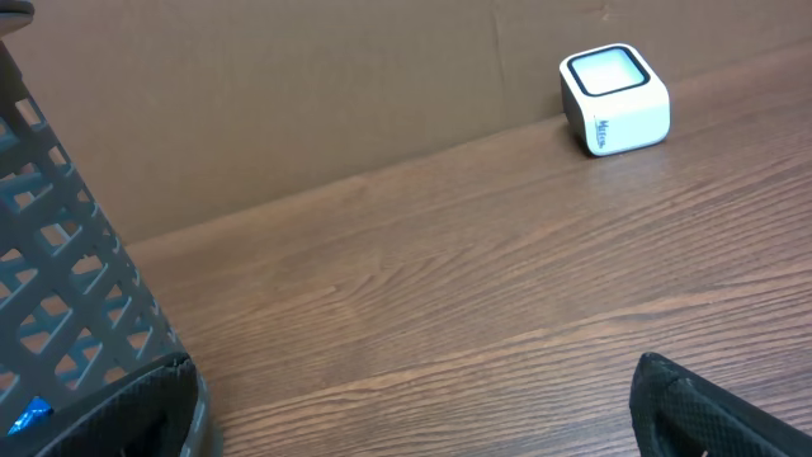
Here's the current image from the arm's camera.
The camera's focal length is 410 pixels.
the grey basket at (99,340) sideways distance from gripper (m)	0.149 to the left
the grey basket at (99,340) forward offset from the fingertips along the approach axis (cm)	8.3
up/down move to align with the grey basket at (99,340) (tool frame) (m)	0.063 down
